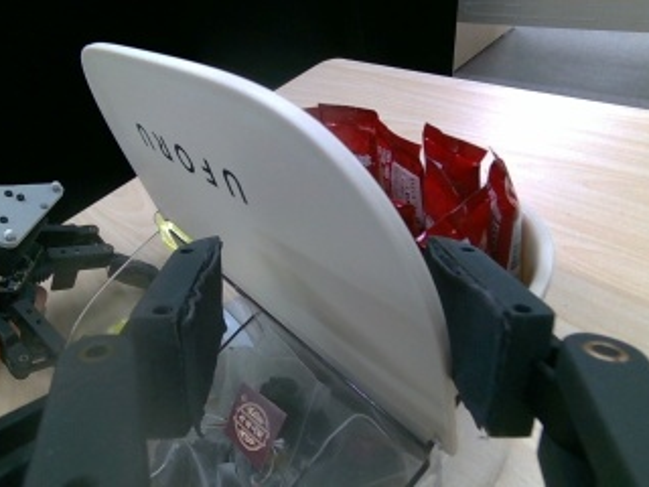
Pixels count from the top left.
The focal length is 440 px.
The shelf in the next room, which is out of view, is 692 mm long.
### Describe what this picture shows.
A dark robotic gripper is around a tilted lid with printed lettering, with a container of wrapped packets behind it and a clear container holding tea bags in front, on a wooden table.

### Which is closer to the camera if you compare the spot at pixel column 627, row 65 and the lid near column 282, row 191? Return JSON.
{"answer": "lid near column 282, row 191"}

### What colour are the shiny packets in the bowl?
The shiny packets are red.

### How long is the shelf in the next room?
The shelf in the next room is 692 mm long.

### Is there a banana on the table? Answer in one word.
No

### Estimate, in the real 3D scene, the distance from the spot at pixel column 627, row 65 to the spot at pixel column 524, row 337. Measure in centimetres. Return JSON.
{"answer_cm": 174.1}

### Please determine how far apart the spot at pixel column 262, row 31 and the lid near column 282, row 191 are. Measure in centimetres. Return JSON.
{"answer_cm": 94.0}

